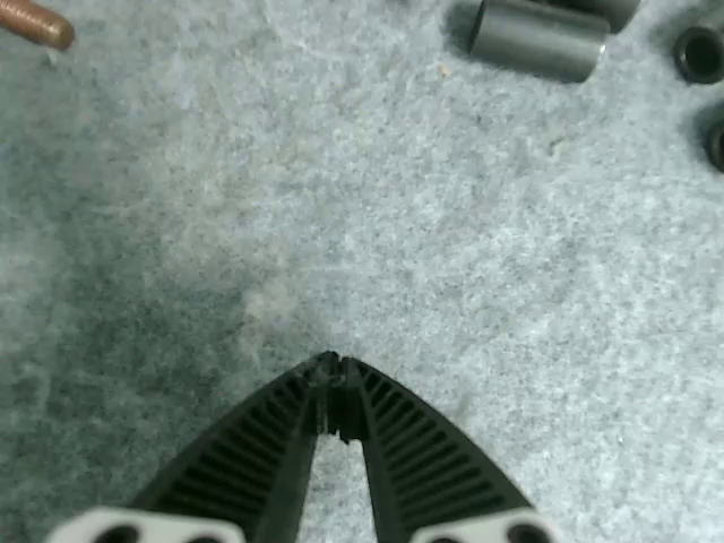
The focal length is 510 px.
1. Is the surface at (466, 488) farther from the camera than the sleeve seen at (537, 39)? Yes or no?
no
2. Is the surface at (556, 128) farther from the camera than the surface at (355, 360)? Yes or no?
yes
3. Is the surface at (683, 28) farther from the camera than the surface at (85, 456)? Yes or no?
yes
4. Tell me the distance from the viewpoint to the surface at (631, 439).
Close to 14.1 cm.
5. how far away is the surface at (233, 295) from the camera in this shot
Looks like 14.0 cm.
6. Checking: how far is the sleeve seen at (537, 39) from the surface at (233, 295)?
Around 11.0 cm, point to point.
